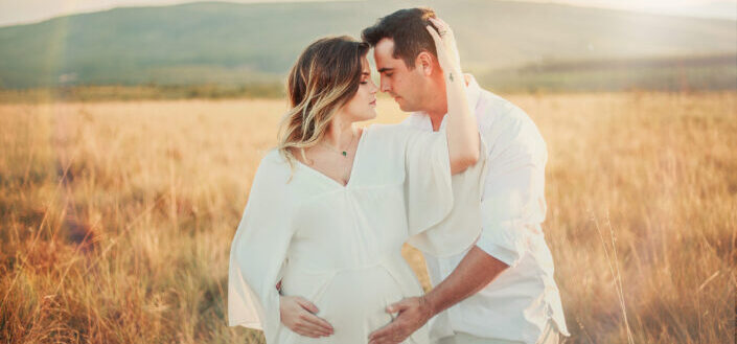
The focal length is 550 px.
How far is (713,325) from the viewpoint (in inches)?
128

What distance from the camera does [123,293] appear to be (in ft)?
12.0

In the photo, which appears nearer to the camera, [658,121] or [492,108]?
[492,108]

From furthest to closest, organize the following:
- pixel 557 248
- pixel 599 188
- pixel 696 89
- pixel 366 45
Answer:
pixel 696 89
pixel 599 188
pixel 557 248
pixel 366 45

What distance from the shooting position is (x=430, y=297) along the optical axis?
2.25 meters

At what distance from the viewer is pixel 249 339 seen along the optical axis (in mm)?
3484

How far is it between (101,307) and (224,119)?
451 inches

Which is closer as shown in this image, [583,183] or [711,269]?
[711,269]

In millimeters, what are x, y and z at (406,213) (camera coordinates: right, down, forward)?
(161, 179, 2361)

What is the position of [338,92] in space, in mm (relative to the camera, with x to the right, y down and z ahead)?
(-122, -321, 2232)

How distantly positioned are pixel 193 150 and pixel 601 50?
231ft

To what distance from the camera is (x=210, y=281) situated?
4.15m

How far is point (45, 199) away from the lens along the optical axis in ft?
18.0

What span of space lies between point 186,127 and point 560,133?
784 centimetres

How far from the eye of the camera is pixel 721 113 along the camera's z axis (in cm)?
1023

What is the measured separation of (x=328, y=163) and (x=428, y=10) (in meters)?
0.99

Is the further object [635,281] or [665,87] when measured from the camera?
[665,87]

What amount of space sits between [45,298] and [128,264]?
845mm

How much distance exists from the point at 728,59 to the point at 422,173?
4226 cm

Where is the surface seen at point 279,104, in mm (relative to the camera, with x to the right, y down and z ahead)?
(-3551, -2715, 22078)

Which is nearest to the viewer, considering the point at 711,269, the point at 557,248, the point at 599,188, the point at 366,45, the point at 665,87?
the point at 366,45

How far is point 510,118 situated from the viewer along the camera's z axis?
2457mm

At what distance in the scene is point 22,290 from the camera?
11.1 ft
